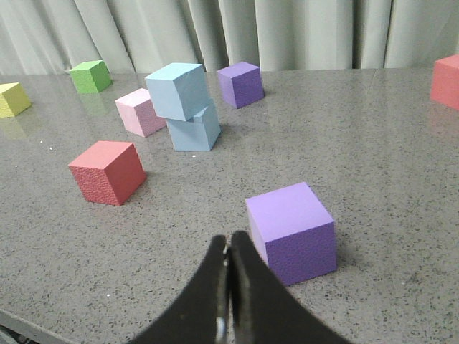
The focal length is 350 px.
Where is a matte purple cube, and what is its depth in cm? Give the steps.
Location: (292, 227)
Endpoints: (280, 188), (308, 279)
Apparent size = √((308 − 280)² + (279 − 188)²) = 95 px
True size ≈ 8.4 cm
Depth = focal length × true size ÷ apparent size = 350 × 8.4 ÷ 95 = 30.9 cm
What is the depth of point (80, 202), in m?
0.49
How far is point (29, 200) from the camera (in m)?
0.52
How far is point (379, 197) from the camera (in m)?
0.39
